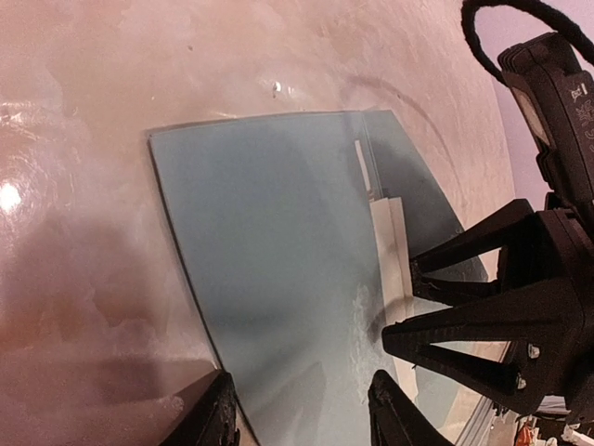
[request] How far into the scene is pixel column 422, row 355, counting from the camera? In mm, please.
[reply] about 124mm
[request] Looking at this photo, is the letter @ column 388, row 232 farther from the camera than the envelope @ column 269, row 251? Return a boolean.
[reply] true
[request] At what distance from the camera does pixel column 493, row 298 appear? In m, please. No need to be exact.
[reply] about 0.10m
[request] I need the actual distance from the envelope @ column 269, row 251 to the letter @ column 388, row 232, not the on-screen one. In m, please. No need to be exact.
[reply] about 0.08m
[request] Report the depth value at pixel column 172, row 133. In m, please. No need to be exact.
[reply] about 0.09m
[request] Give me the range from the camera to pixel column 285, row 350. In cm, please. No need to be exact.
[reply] about 11cm
